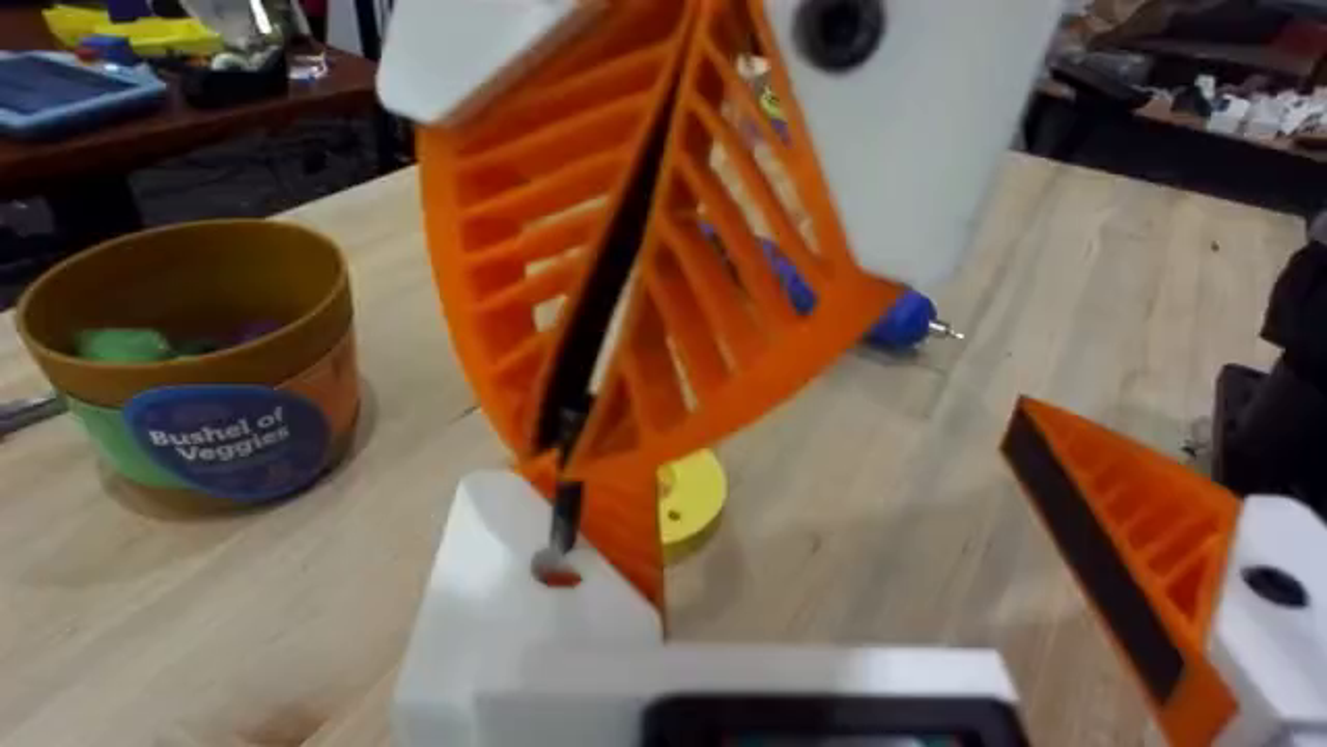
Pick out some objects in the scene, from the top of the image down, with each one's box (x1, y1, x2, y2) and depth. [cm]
1. yellow plastic object: [44, 6, 224, 56]; 145.7 cm
2. brown plastic bucket: [17, 220, 359, 502]; 34.2 cm
3. blue screwdriver: [763, 241, 964, 351]; 50.3 cm
4. green toy vegetable: [77, 328, 176, 363]; 35.3 cm
5. yellow round object: [657, 450, 728, 562]; 38.3 cm

